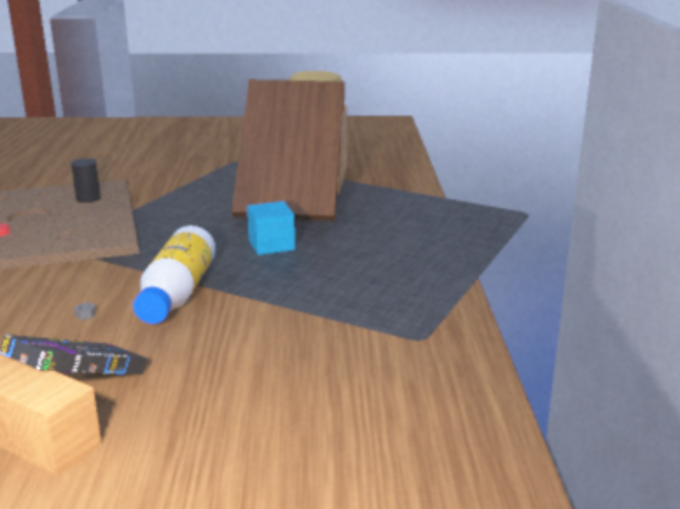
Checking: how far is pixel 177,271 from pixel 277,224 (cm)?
~15.3 centimetres
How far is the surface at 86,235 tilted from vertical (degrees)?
~90°
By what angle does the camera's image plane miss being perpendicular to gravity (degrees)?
~65°
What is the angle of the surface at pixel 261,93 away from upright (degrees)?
~46°
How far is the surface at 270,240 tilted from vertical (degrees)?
~0°
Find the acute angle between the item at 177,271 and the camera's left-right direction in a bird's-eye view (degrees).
~83°
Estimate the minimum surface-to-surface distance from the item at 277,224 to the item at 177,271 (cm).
~5.0 centimetres
